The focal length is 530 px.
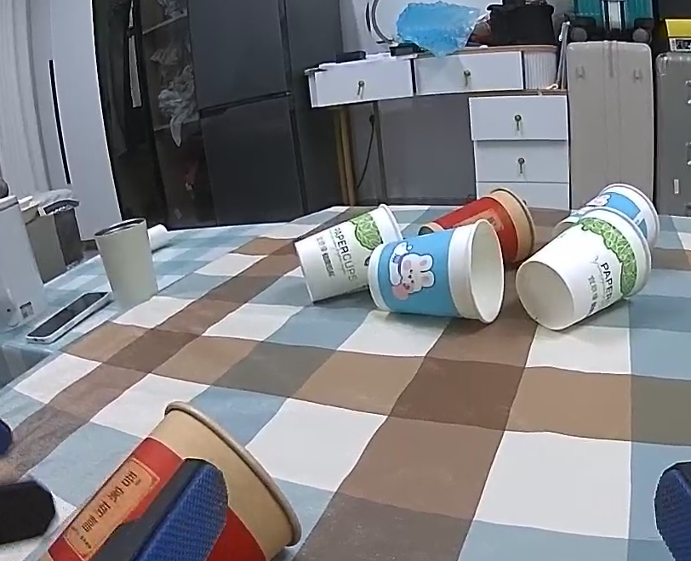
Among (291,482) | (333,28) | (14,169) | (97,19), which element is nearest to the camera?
(291,482)

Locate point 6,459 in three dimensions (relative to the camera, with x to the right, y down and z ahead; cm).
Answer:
(-23.9, 11.2, 28.8)

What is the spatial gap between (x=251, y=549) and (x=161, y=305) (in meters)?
0.386

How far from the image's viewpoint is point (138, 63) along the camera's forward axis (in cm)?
243.4

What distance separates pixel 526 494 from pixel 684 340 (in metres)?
0.184

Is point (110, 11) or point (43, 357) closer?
point (43, 357)

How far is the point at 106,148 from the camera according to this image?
2.707 m

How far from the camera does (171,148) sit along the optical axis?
100.03 inches

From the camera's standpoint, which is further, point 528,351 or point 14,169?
point 14,169

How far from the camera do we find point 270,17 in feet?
6.354

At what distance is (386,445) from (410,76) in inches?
69.00

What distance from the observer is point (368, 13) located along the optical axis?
7.122 ft

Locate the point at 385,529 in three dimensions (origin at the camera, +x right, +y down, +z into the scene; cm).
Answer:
(1.4, 10.4, 20.1)

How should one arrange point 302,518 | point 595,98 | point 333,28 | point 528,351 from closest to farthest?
point 302,518 → point 528,351 → point 595,98 → point 333,28

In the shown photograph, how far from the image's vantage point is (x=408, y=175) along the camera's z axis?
2388mm

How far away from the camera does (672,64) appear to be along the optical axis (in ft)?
4.473

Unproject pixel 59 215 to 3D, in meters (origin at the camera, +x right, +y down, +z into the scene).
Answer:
(-0.964, -0.230, 1.555)

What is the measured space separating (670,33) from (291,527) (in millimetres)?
1925

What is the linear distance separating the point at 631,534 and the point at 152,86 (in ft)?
9.184

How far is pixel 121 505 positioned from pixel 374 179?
2.382 metres

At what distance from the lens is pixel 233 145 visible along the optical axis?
2219 millimetres

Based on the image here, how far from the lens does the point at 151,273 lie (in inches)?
30.45

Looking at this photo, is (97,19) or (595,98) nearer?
(595,98)
